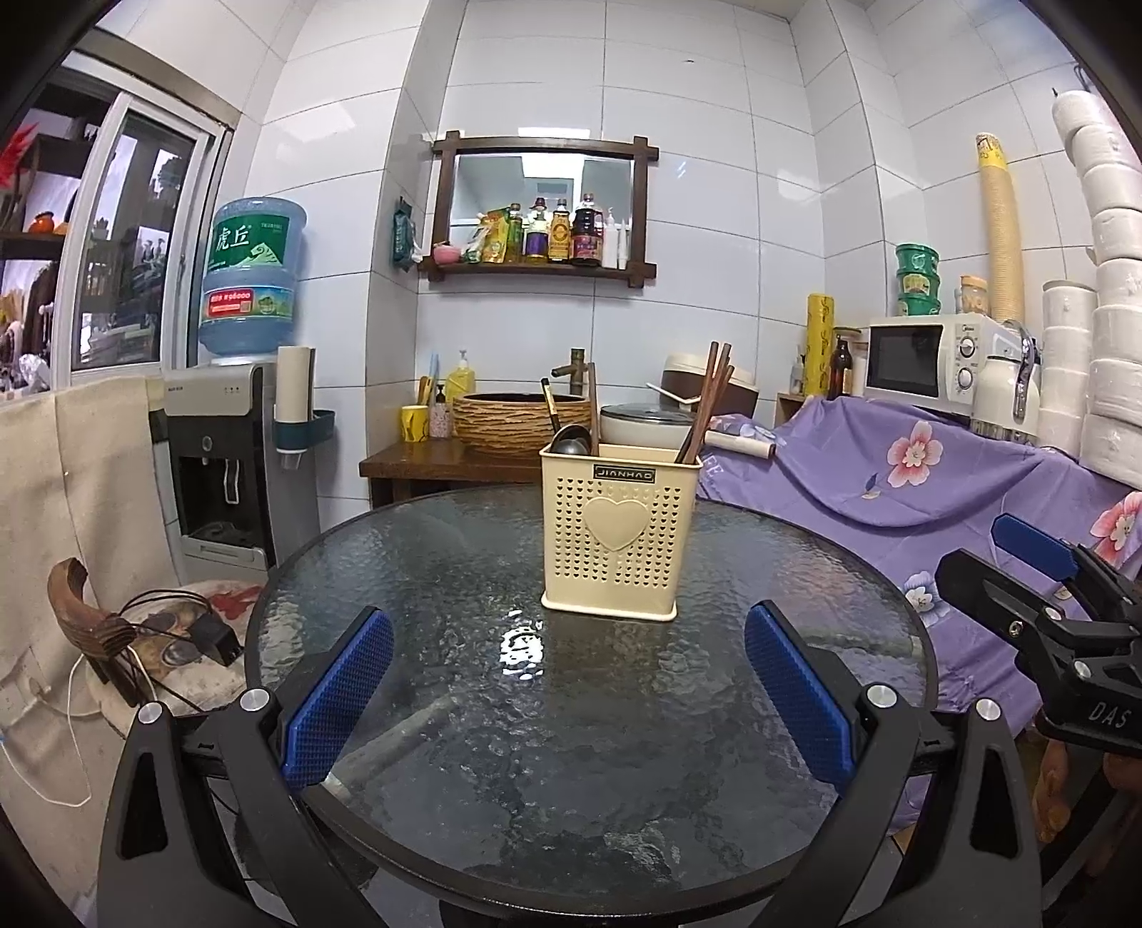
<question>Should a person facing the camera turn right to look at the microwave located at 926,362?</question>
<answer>No</answer>
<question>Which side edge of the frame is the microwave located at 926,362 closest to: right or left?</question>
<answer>Right</answer>
